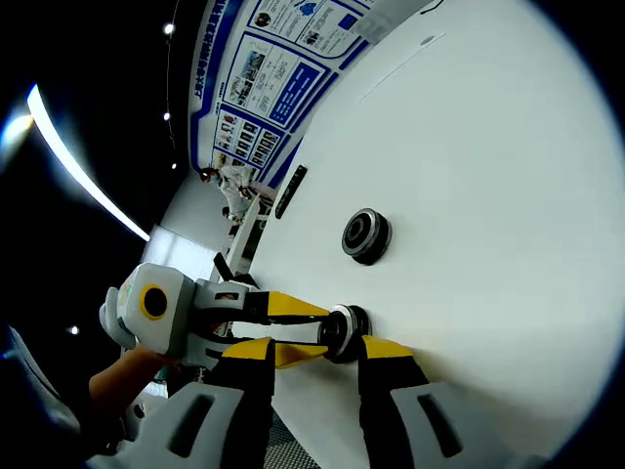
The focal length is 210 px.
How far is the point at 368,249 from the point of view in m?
0.152

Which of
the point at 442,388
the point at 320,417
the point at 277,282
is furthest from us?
the point at 277,282

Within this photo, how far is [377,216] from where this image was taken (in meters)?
0.155

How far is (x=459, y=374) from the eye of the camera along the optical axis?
66mm

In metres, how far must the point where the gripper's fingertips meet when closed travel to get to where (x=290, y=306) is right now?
0.036

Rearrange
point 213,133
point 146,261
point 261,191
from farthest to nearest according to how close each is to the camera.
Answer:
point 146,261 → point 213,133 → point 261,191

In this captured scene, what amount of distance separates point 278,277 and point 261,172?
11.788 ft

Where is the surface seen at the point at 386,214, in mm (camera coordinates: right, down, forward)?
(61, -24, 172)

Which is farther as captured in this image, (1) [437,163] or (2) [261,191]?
(2) [261,191]

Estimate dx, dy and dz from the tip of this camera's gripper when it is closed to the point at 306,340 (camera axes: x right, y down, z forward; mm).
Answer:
(-15, 41, 74)

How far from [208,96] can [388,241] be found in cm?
319.7

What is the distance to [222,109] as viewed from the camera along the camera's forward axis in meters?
2.303

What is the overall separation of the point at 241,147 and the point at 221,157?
0.625 meters

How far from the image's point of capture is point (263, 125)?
8.299ft

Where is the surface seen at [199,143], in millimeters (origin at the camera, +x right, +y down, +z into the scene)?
(-2129, -1803, 3025)

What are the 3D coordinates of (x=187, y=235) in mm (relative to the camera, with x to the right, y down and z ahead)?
(-2660, -125, 3660)

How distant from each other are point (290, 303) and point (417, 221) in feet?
0.366

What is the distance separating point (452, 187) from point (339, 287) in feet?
0.429

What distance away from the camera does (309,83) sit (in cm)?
182.0

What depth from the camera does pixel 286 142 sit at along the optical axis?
2787 millimetres

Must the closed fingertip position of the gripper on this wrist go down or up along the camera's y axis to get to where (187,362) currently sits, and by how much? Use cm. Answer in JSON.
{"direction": "down", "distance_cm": 4.4}

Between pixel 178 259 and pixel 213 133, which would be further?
pixel 178 259

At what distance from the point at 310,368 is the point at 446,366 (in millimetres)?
134

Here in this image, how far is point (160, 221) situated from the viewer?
11.378 feet

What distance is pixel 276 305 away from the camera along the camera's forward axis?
150mm

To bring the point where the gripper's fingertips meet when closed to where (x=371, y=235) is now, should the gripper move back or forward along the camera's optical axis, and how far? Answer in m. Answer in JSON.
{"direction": "forward", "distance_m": 0.024}

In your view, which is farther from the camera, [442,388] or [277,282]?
[277,282]
